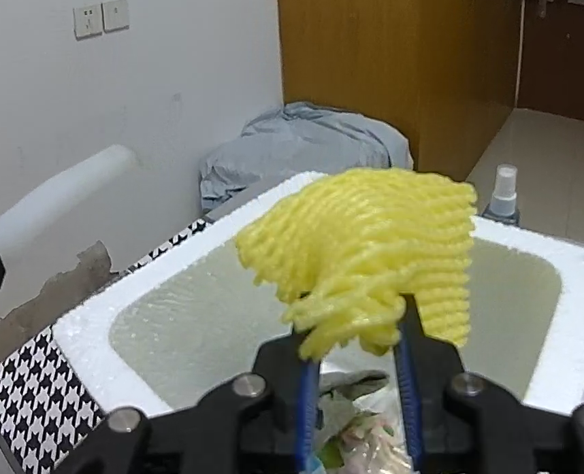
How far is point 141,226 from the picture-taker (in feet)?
4.18

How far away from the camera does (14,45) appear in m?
0.77

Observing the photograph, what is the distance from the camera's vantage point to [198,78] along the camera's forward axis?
4.179ft

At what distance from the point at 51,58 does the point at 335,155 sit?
88.5 cm

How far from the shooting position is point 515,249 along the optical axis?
0.550 ft

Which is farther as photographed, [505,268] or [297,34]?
[297,34]

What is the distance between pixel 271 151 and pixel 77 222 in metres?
0.66

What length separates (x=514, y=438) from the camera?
6.1cm

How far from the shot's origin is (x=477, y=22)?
67.70 inches

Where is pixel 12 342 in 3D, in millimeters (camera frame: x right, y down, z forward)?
(-753, 293, 904)

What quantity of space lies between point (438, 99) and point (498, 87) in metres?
1.38

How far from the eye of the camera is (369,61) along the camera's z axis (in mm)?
1353

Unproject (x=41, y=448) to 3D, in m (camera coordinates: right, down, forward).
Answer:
(-0.210, 0.174, 0.264)

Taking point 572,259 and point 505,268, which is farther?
point 505,268

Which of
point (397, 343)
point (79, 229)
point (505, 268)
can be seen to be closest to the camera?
point (397, 343)

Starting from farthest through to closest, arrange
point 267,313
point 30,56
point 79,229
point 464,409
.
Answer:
1. point 79,229
2. point 30,56
3. point 267,313
4. point 464,409

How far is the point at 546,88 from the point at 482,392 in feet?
12.75

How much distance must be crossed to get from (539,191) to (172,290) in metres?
2.31

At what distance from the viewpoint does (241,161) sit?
1.32 metres

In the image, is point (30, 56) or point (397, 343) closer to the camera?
point (397, 343)

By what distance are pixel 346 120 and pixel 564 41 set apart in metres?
2.72

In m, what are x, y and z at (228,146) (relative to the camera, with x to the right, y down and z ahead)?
(-0.226, -0.310, 1.422)

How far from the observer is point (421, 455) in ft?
0.23
